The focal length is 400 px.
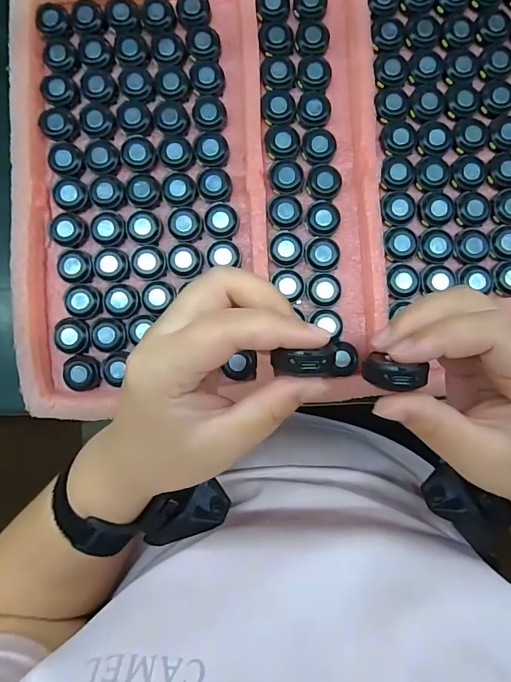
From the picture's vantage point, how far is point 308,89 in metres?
0.338

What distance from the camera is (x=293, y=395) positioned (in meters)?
0.177

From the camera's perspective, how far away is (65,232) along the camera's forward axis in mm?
344

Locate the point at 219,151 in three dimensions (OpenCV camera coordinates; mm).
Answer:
(-30, -163, 337)

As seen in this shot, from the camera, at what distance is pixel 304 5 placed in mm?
333

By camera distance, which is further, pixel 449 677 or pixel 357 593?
pixel 357 593

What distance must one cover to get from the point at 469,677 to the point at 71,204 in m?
0.404

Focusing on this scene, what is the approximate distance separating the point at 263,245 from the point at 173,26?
0.211 m

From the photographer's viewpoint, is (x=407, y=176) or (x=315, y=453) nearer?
(x=407, y=176)

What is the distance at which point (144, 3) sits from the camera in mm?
338

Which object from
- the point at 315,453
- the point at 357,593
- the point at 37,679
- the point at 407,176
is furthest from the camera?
the point at 315,453

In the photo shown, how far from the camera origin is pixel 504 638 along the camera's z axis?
7.96 inches

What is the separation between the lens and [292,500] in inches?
12.16

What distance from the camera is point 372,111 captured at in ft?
1.085

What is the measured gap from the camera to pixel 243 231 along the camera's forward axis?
34.6 centimetres

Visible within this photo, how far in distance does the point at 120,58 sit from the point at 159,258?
18.0 centimetres

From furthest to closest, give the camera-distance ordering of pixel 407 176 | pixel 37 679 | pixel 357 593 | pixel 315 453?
pixel 315 453 → pixel 407 176 → pixel 357 593 → pixel 37 679

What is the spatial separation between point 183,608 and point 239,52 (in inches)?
16.03

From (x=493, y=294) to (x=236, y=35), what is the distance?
31.8 centimetres

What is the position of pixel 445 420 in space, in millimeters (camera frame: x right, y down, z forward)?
(86, 35, 178)

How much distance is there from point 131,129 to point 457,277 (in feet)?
1.004

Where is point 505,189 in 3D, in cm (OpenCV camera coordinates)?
(21.5, -13.1, 32.7)
